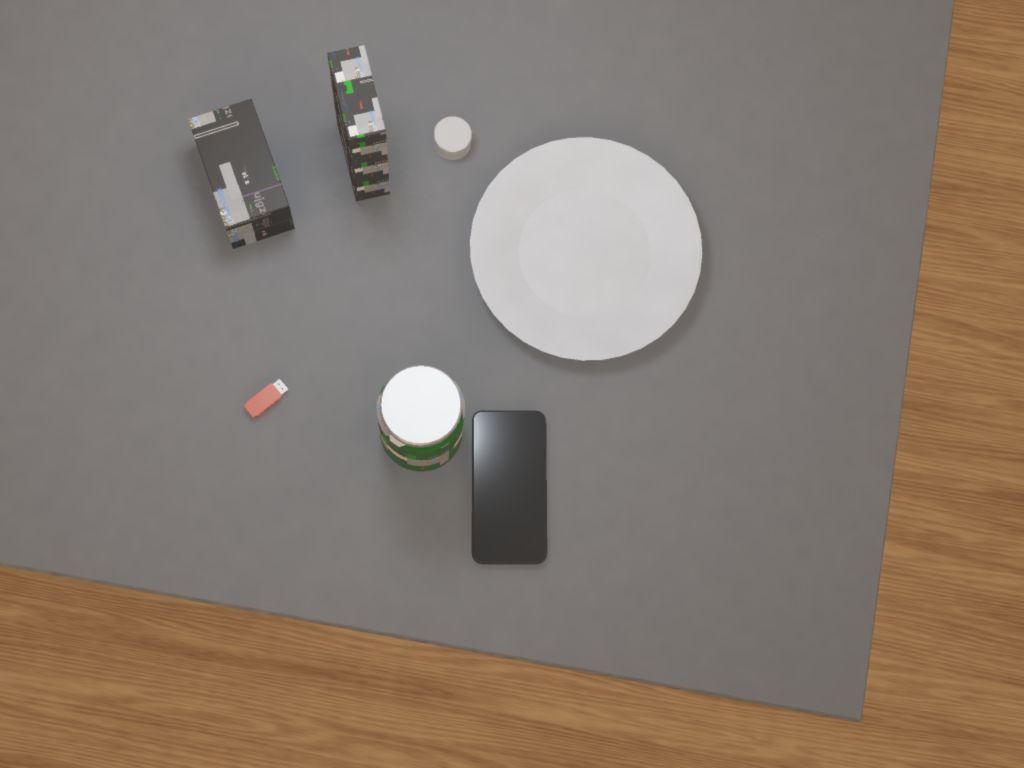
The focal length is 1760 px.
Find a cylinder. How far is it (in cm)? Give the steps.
Position in the image: (452, 138)
Opposite edges: (453, 116), (453, 159)
Span in pixels = 159 - 116 = 43 px
Physical span: about 4.6 cm
Depth = focal length * physical span / span in pixels = 1760 * 4.6 / 43 = 188.3 cm
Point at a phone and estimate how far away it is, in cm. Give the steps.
Position in the image: (509, 487)
Opposite edges: (509, 410), (509, 563)
Span in pixels = 563 - 410 = 153 px
Physical span: about 15.9 cm
Depth = focal length * physical span / span in pixels = 1760 * 15.9 / 153 = 182.9 cm
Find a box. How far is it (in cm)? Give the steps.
Position in the image: (242, 173)
Opposite edges: (220, 108), (264, 238)
Span in pixels = sqrt((264 - 220)^2 + (238 - 108)^2) = 137 px
Physical span: about 14.0 cm
Depth = focal length * physical span / span in pixels = 1760 * 14.0 / 137 = 179.9 cm
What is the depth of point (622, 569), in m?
1.802
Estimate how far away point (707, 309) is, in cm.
186.7
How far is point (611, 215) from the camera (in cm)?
188.1
